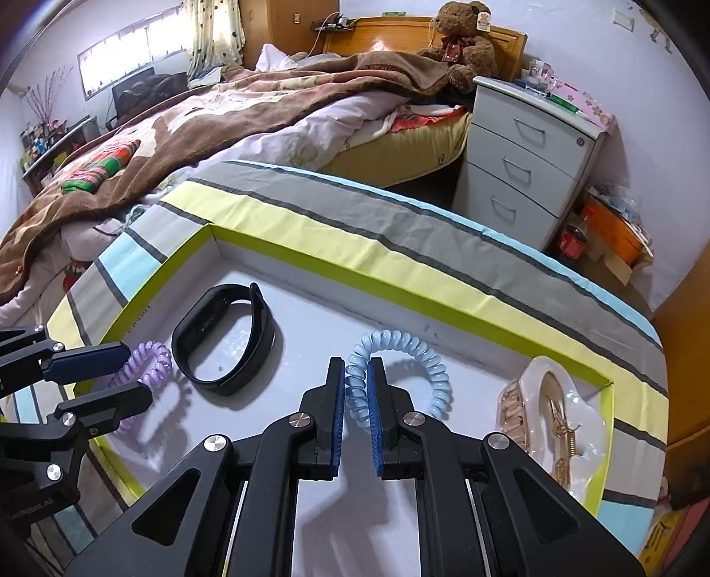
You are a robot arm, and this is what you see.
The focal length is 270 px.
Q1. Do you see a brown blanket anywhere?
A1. yes

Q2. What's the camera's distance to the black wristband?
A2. 13.3 cm

